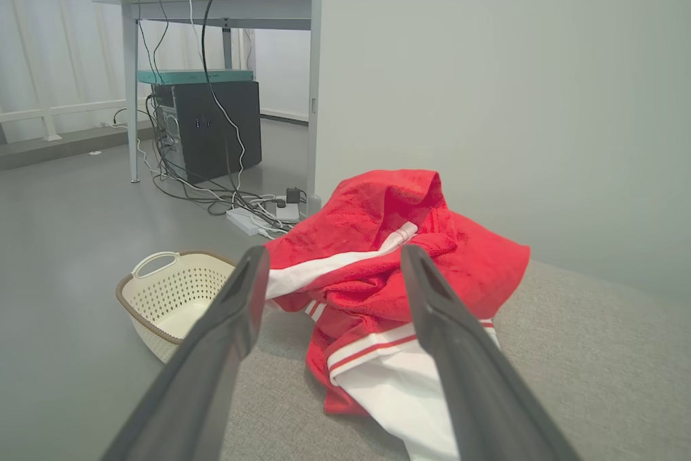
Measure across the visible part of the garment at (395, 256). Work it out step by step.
True span ≈ 19.8 cm
Edges: (338, 413), (427, 171)
Apparent span = √((427 − 338)² + (413 − 171)²) = 258 px
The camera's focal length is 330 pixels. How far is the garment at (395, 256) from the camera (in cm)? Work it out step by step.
Depth = focal length × true span / apparent span = 330 × 19.8 / 258 = 25.3 cm
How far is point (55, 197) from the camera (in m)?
1.410
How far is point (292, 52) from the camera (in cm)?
285.1
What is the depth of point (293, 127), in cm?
300.1
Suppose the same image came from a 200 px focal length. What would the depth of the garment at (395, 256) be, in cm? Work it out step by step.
Depth = focal length × true span / apparent span = 200 × 19.8 / 258 = 15.3 cm
